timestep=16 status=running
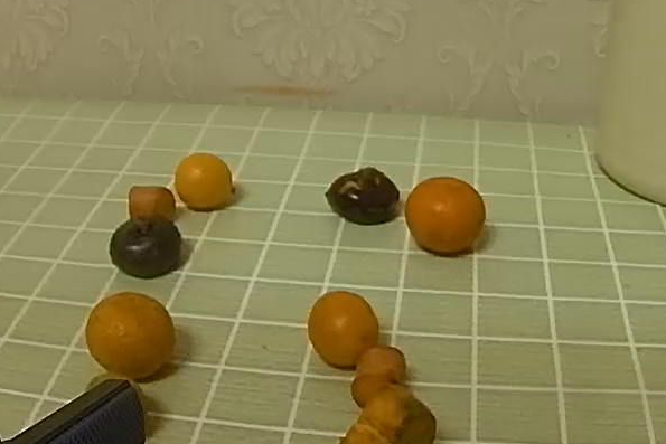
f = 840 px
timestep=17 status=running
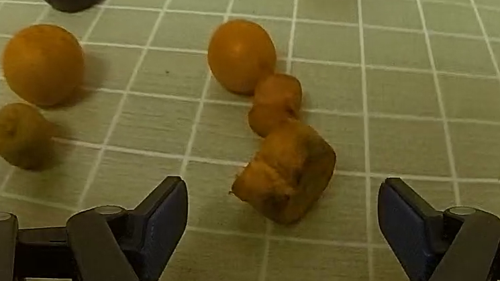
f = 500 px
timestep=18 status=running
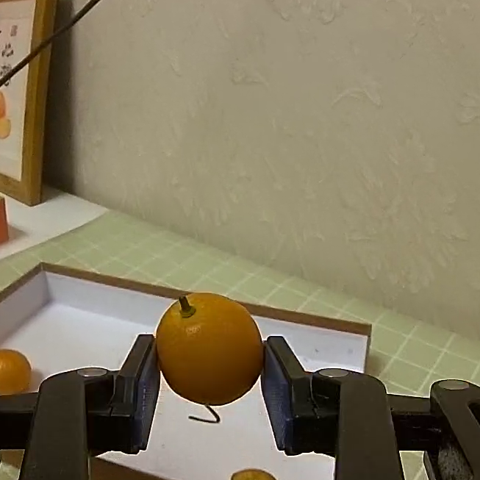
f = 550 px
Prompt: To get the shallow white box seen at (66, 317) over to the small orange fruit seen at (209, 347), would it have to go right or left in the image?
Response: right

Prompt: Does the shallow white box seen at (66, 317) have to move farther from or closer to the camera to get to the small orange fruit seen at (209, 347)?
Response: closer

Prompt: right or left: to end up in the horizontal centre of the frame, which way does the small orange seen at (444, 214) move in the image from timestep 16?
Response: left

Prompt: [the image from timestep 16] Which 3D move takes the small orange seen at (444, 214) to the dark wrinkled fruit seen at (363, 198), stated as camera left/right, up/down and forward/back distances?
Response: left 1.7 in, up 0.3 in, forward 1.2 in

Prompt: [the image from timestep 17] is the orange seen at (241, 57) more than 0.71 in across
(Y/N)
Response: Y

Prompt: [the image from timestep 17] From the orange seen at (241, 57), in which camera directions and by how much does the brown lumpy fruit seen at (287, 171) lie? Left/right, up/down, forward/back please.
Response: right 0.8 in, down 1.6 in, back 2.2 in

